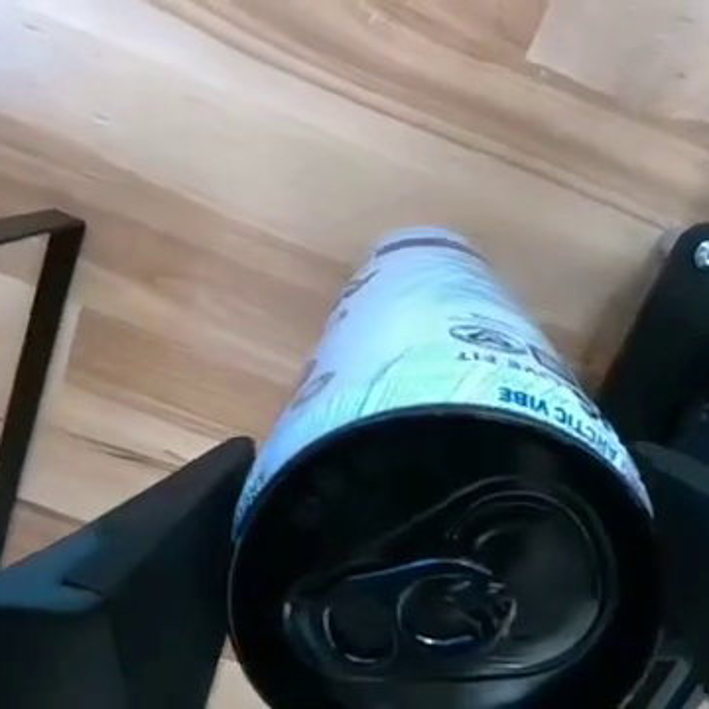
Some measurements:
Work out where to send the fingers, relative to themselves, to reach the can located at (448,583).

Head 0.1 inches left, 0.1 inches down and 1.1 inches back.

